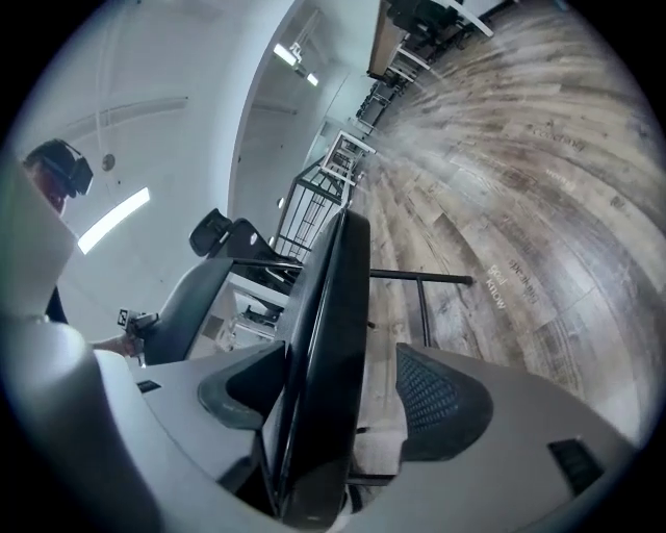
Measured from the camera, the surface at (x=221, y=151) is 1.96 metres away.
The camera sees the surface at (x=391, y=263) at a depth of 0.77 metres.
The z-distance from the camera to the surface at (x=204, y=200) is 2.66 metres.
Between the surface at (x=378, y=343) and the surface at (x=214, y=154), the one more in the foreground is the surface at (x=378, y=343).
The distance from the camera to the surface at (x=238, y=245) is 0.99 metres.
